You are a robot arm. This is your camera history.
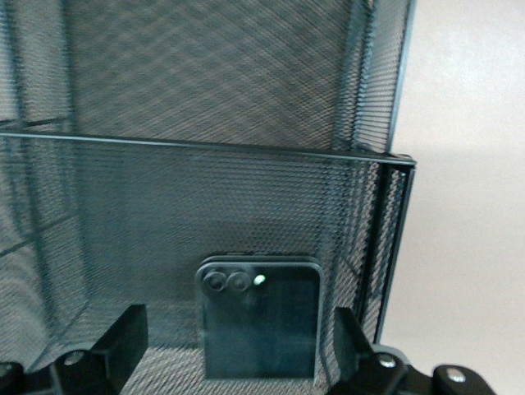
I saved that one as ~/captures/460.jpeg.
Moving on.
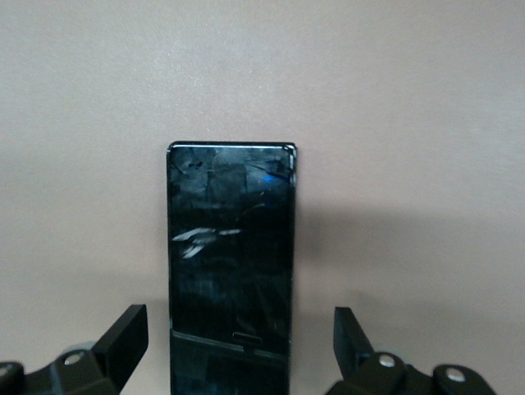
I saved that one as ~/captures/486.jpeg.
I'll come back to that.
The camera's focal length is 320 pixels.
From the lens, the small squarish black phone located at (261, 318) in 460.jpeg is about 187 mm away.
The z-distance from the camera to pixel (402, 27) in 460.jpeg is 172 mm.
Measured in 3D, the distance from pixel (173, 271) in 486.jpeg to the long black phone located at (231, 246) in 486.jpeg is 38 mm.
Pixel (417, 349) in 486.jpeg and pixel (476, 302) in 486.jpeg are 46 mm apart.
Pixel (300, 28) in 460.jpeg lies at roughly 271 mm from the camera.
